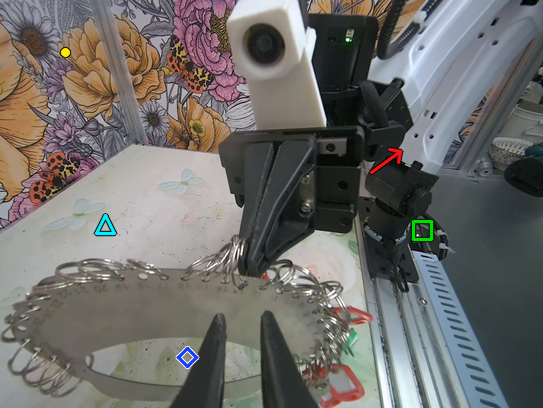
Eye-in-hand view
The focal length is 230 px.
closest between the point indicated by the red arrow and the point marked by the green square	The point indicated by the red arrow
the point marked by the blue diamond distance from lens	286 millimetres
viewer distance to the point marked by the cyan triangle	447 millimetres
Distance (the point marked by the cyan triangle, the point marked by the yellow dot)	447 millimetres
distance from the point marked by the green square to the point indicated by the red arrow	202 millimetres
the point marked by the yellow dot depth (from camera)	511 millimetres
